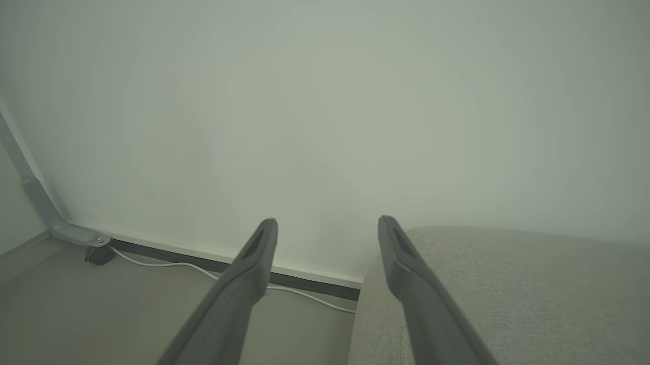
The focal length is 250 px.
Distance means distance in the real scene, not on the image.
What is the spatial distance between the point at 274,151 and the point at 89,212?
2.231 ft

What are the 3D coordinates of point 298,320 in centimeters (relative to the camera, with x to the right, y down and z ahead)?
(-6.3, 28.4, 59.0)

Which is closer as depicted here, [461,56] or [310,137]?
[461,56]

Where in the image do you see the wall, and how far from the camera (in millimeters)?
(325,101), 420 millimeters

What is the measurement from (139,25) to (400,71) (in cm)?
46.0

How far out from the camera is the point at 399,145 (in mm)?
429

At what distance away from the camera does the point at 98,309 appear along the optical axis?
1.933ft

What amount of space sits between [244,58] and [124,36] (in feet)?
0.803

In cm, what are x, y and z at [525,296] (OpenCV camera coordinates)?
(16.8, 8.0, 20.2)

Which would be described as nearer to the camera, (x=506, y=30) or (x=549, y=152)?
(x=506, y=30)

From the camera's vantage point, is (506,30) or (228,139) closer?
(506,30)

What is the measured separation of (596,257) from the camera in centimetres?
24.7

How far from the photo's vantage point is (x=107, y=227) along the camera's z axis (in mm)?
751

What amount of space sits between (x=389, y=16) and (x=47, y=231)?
1.086 m

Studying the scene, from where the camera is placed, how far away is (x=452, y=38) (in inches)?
13.24

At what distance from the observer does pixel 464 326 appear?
6.1cm

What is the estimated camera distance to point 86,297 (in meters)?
0.619

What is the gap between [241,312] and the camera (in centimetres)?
7.2
